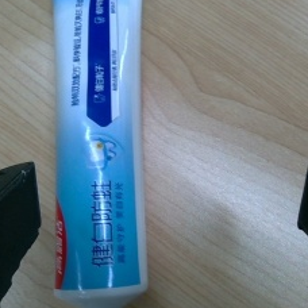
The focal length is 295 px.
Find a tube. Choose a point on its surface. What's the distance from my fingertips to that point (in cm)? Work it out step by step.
Where the fingertips would meet: at (165, 175), depth: about 11.2 cm
Tube: at (102, 164), depth: about 12.0 cm
Forward = object depth - fingertip depth = 12.0 - 11.2 = 0.8 cm
Right of the fingertips: about -2.5 cm
Down from the fingertips: about -0.4 cm
Straight-line distance = sqrt(forward^2 + right^2 + down^2) = sqrt(0.8^2 + (-2.5)^2 + (-0.4)^2) = 2.7 cm
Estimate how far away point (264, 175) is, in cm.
15.1
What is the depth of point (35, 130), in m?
0.16
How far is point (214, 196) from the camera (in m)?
0.15
